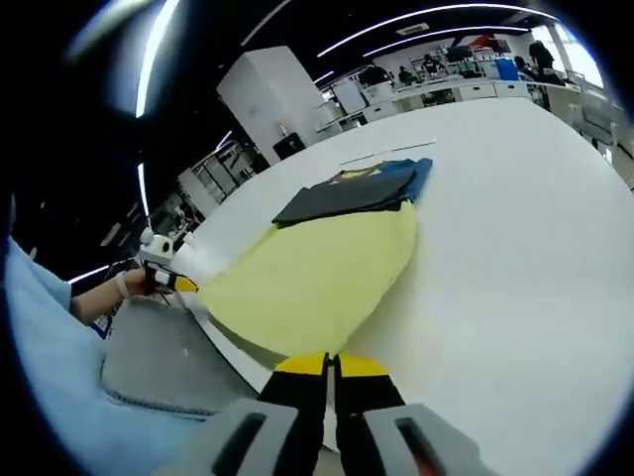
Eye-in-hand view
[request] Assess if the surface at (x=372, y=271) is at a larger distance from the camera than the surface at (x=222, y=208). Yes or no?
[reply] no
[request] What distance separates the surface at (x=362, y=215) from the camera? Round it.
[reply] approximately 0.32 meters
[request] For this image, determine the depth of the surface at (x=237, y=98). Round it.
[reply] approximately 2.42 meters
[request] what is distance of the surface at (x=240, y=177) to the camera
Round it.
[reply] approximately 5.51 meters
